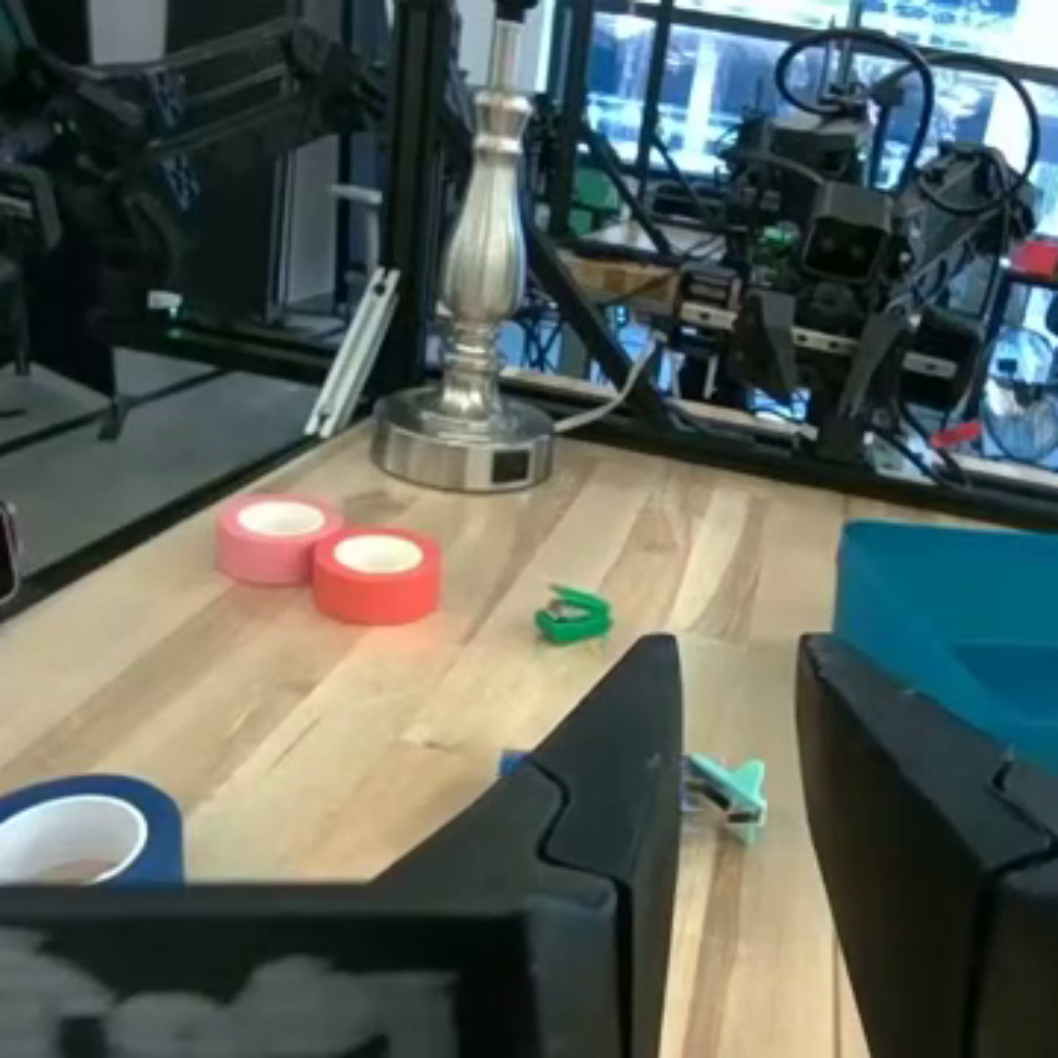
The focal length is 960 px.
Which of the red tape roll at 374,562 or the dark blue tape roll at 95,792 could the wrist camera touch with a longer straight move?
The red tape roll.
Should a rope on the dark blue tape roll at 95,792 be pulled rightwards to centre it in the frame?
Yes.
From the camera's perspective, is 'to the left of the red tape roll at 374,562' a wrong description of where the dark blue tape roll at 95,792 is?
No.
